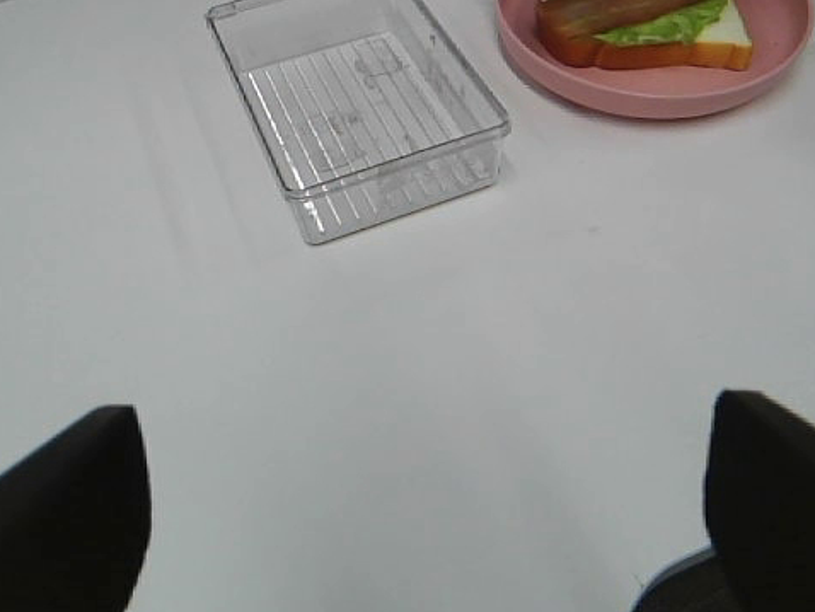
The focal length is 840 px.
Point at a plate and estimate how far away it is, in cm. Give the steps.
Position in the image: (774, 4)
Edge pixels: (498, 17), (812, 17)
Size in the image = 812 - 498 = 314 px
True size ≈ 20.3 cm
Distance from the camera = focal length · true size / size in the image = 840 · 20.3 / 314 = 54.3 cm
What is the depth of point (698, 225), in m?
0.475
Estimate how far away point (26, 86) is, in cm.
58.3
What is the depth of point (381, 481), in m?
0.381
